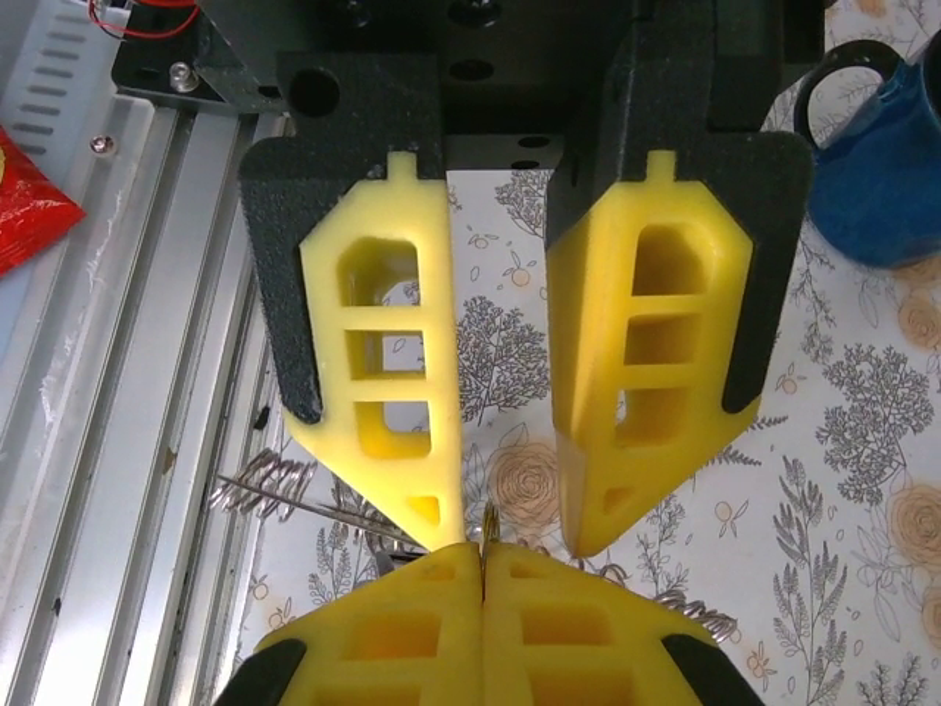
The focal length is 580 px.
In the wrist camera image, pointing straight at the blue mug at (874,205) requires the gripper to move up.
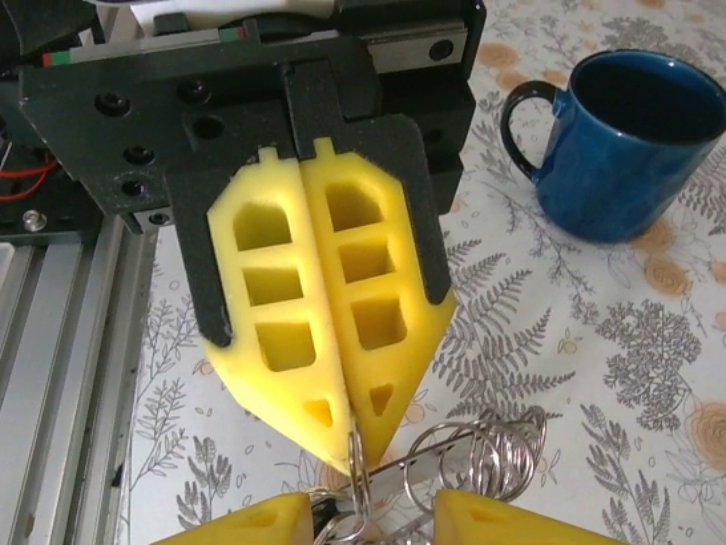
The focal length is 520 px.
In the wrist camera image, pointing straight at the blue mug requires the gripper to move up.
